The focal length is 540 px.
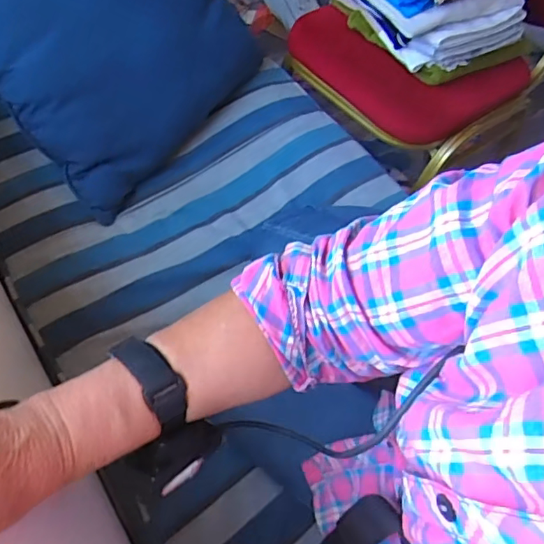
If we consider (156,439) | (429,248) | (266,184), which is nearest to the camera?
(429,248)

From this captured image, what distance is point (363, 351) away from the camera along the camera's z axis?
1.207 ft

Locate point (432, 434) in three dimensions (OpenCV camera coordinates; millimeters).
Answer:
(78, 79, 275)

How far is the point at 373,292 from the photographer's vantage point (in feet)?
1.133

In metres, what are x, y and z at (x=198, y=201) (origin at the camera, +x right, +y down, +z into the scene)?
(-0.126, -0.121, 0.904)

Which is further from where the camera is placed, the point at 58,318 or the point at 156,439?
the point at 58,318

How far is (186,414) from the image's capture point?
1.236ft

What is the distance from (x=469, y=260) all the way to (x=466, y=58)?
856 millimetres

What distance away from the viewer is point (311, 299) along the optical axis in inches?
15.10

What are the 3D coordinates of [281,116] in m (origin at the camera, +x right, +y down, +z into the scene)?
(0.017, -0.298, 1.012)

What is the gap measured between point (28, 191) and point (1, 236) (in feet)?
0.301

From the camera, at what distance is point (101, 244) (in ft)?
2.679

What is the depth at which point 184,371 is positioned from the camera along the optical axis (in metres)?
0.371

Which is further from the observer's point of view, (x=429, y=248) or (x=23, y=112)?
(x=23, y=112)

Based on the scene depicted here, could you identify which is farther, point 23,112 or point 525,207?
point 23,112

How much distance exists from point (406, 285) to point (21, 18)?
2.452 ft

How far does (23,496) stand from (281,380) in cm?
18.4

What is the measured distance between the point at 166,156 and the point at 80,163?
15.3cm

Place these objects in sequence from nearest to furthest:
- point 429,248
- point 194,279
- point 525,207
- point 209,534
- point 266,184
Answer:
point 525,207 → point 429,248 → point 209,534 → point 194,279 → point 266,184

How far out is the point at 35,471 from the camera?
307 millimetres

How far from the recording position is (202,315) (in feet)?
1.289

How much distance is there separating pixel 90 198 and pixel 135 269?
0.486ft

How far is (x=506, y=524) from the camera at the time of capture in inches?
8.43
